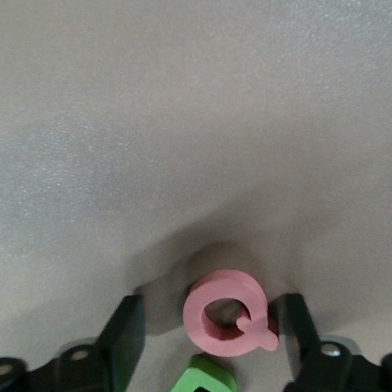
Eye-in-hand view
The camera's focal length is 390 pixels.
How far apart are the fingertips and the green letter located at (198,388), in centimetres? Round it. 3
